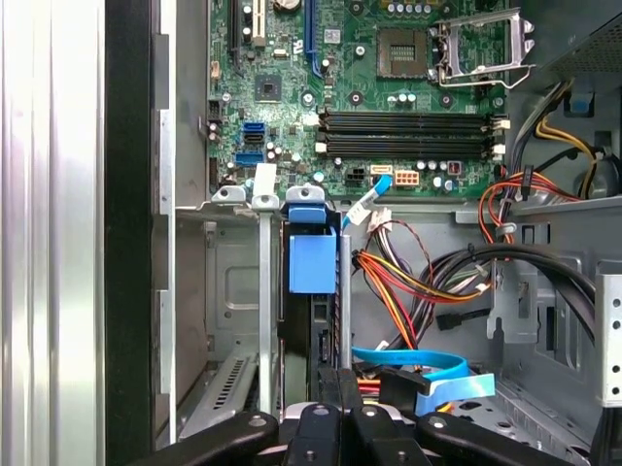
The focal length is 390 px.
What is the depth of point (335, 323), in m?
0.187
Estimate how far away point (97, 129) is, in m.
0.330
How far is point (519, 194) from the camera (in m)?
0.309
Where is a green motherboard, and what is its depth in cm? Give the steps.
Position in the image: (342, 65)
Edges: (210, 99), (503, 99)
Span in the image = 503 - 210 = 293 px
True span ≈ 24.5 cm
Depth = focal length × true span / span in the image = 390 × 24.5 / 293 = 32.6 cm
